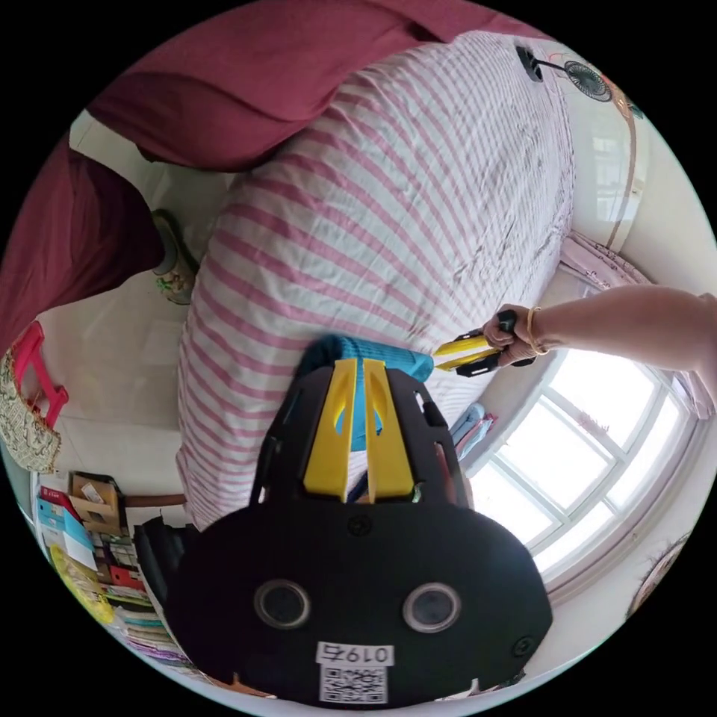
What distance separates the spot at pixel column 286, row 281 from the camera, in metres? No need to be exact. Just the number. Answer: 0.17
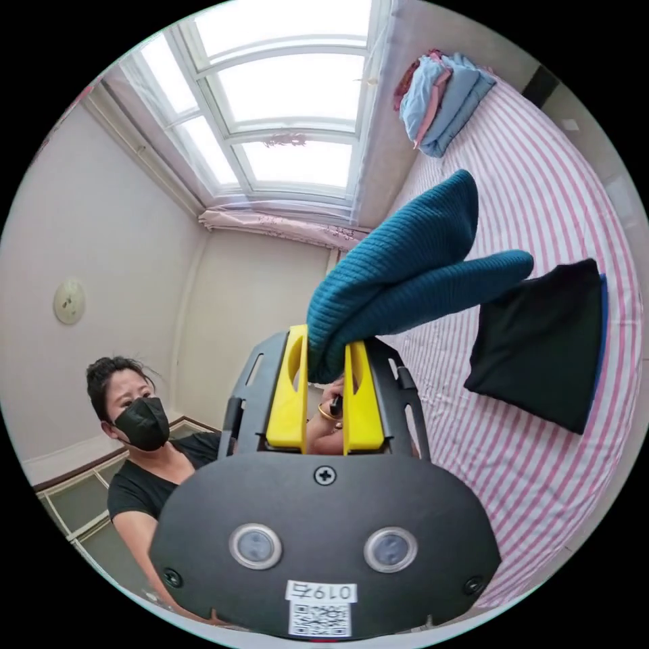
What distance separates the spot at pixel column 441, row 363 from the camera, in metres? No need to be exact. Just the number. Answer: 0.58
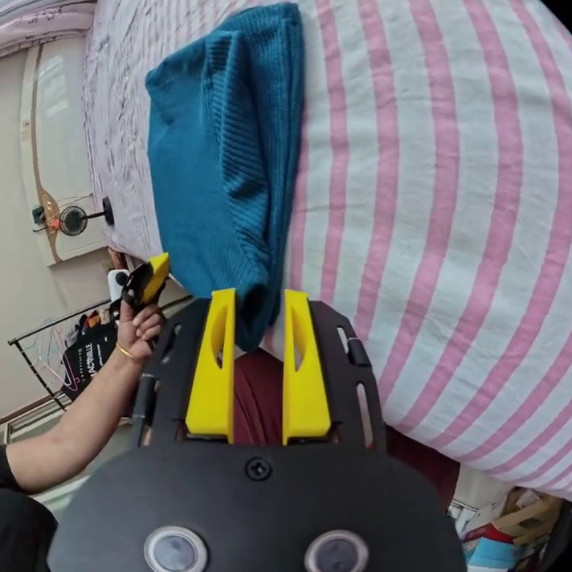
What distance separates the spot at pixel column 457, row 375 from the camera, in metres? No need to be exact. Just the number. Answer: 0.11
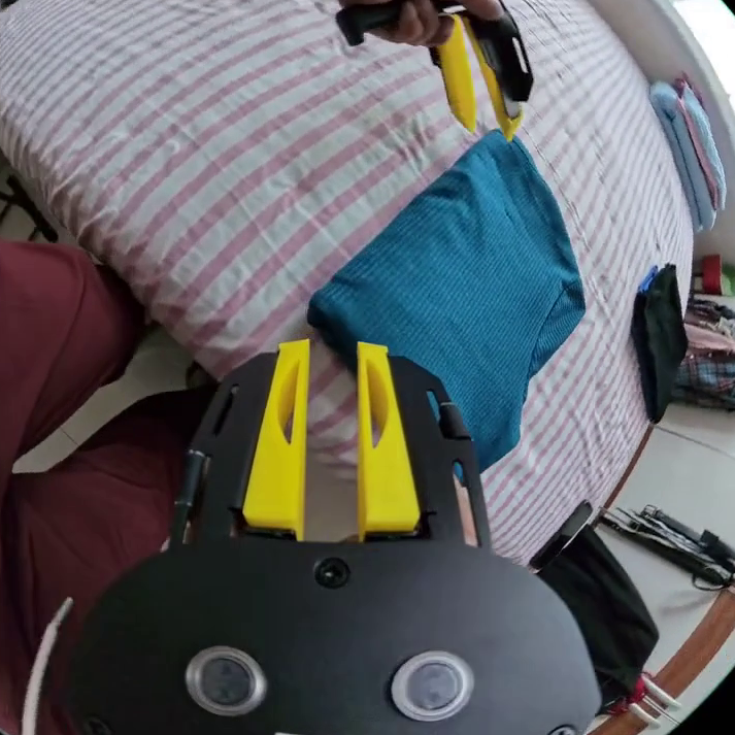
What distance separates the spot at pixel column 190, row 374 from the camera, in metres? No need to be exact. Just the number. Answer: 0.68
